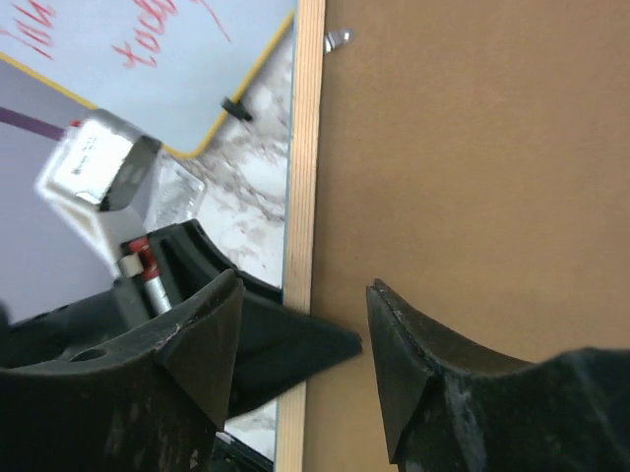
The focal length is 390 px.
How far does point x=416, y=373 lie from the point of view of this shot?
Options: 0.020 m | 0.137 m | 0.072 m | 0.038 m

0.072 m

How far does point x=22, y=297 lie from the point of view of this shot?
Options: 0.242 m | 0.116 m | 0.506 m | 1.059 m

0.506 m

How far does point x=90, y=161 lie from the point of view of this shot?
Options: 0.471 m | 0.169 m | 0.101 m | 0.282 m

0.169 m

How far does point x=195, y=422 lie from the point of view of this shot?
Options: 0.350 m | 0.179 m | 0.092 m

0.092 m

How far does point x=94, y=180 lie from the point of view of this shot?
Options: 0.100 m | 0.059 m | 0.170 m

0.170 m

